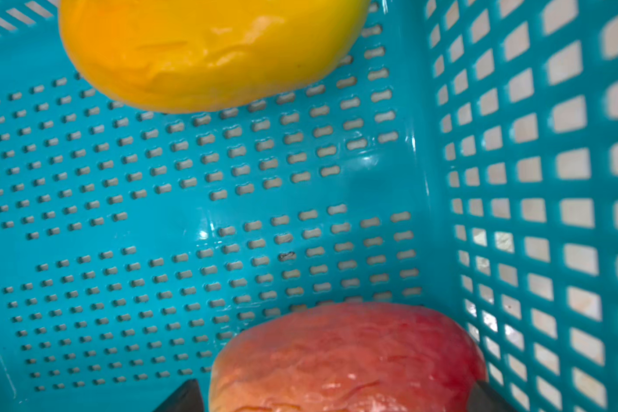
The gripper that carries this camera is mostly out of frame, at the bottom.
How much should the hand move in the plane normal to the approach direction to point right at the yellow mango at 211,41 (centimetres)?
4.3 to the left, 9.7 up
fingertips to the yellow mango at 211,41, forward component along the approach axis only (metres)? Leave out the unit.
0.048
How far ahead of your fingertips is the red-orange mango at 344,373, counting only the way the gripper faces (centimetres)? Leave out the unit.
1.2
